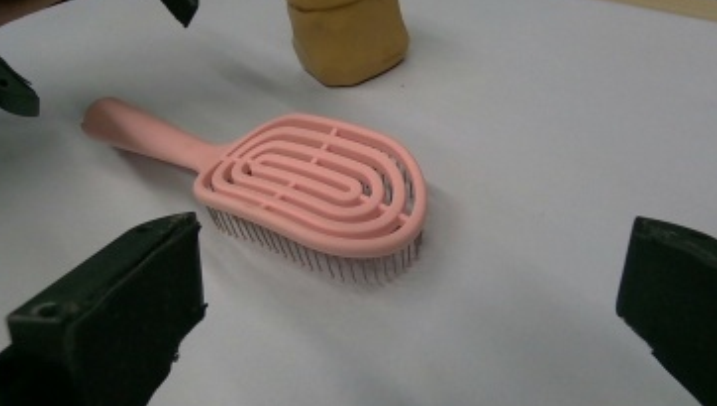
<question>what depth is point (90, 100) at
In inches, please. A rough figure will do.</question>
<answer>14</answer>
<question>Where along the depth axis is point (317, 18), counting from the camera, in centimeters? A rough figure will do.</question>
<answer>27</answer>
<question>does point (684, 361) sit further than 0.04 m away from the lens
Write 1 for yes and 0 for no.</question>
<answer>1</answer>
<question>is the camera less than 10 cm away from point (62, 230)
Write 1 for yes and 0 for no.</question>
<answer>0</answer>
